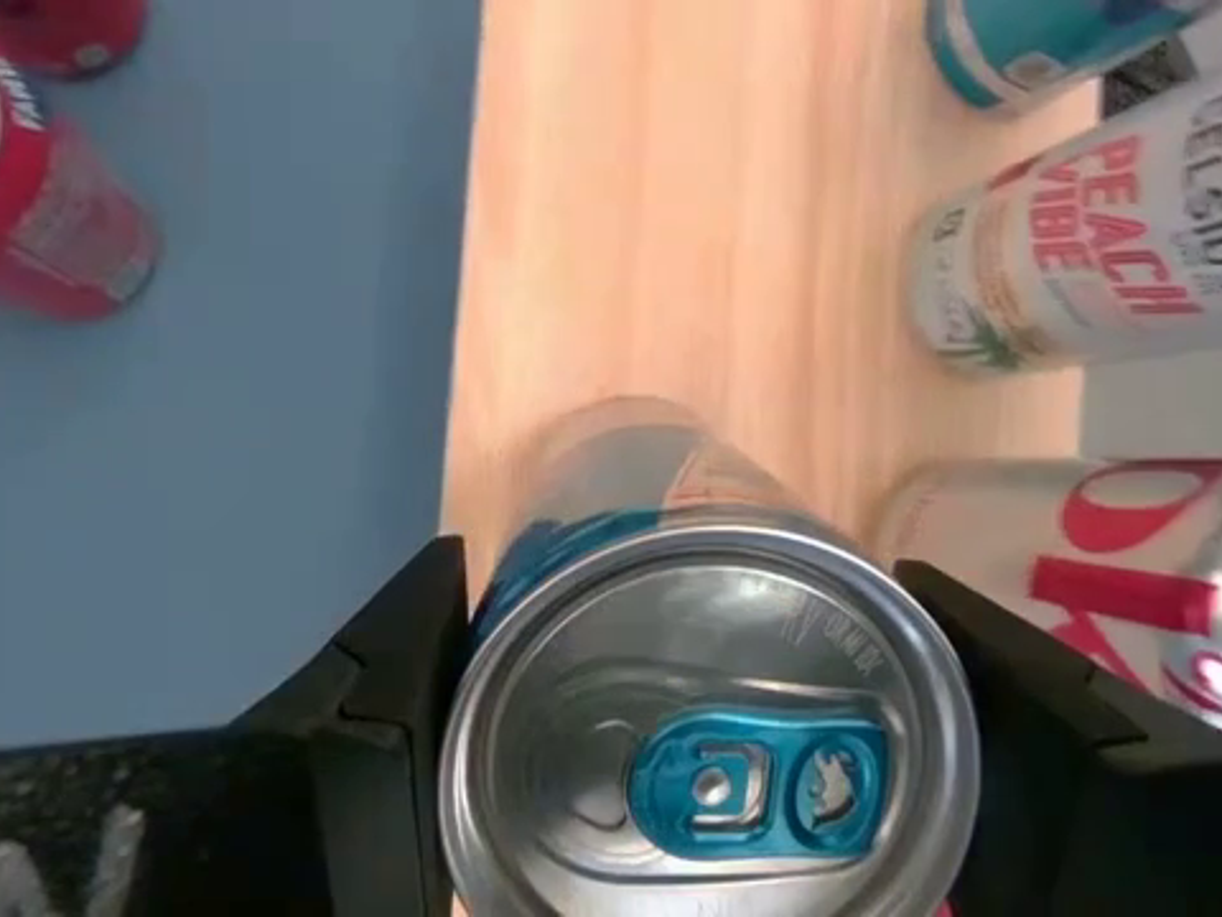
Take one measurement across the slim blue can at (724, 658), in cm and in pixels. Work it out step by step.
Physical size ≈ 4.5 cm
Edge pixels: (474, 658), (955, 658)
Size in pixels = 955 - 474 = 481 px
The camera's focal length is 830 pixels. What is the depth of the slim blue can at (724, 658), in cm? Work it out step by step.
Distance from the camera = focal length · physical size / size in pixels = 830 · 4.5 / 481 = 7.8 cm
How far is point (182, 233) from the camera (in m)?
0.328
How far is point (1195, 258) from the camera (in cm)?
15.6
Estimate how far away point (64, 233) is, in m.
0.246
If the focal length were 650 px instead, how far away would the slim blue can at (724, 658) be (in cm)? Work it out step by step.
Distance from the camera = focal length · physical size / size in pixels = 650 · 4.5 / 481 = 6.1 cm
